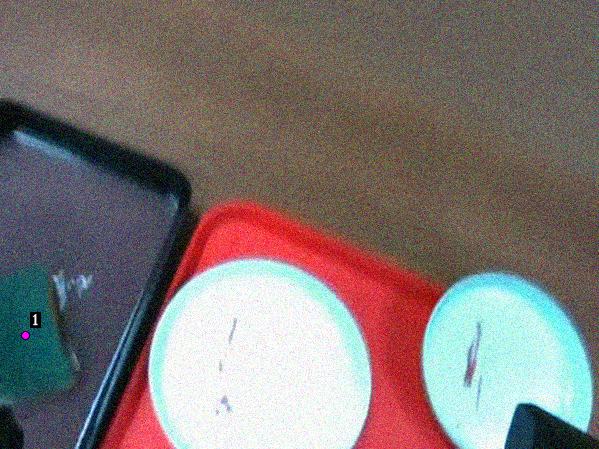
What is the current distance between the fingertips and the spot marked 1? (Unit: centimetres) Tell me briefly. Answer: Something like 30.1 centimetres.
